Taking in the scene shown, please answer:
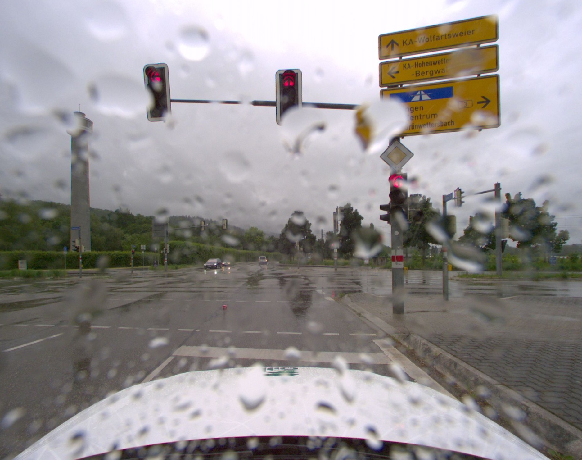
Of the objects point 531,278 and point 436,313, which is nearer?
point 436,313

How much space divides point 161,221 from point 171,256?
419 inches

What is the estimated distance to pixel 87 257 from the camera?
1708 inches

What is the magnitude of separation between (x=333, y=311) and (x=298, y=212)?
1875 inches

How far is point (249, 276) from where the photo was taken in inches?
873

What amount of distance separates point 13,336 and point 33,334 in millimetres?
318

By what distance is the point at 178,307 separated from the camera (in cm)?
858

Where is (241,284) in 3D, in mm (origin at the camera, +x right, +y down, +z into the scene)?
(-2672, 2903, 15730)

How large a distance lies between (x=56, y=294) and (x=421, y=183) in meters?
14.6

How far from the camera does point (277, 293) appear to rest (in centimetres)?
1160

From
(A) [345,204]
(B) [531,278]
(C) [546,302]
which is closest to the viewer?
(C) [546,302]

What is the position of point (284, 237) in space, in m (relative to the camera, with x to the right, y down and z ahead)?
(-1.75, 1.72, 64.20)

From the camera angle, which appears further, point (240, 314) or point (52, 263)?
point (52, 263)

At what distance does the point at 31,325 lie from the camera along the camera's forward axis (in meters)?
6.28

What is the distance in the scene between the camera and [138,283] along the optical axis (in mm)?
17216

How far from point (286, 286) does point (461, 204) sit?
34103 millimetres

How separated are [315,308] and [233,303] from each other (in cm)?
275

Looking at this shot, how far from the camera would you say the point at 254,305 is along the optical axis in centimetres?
890

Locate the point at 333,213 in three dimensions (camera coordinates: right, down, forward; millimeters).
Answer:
(4346, -1611, 32444)

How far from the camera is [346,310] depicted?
8.07 metres

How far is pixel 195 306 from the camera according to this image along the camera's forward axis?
8.69m

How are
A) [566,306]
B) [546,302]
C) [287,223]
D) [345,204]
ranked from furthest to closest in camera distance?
[287,223]
[345,204]
[546,302]
[566,306]

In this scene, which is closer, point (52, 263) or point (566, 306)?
point (566, 306)
